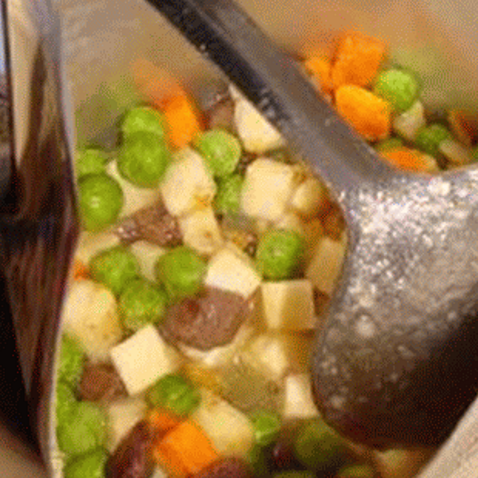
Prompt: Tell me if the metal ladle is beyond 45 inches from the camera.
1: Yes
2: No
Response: 2

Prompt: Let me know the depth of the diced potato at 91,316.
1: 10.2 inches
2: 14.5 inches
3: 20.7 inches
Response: 3

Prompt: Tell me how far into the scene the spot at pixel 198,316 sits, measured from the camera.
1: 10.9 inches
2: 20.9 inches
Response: 2

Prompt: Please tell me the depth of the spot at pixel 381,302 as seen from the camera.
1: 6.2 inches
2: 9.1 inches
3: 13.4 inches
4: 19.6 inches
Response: 4

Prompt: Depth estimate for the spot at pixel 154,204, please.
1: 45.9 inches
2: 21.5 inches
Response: 2

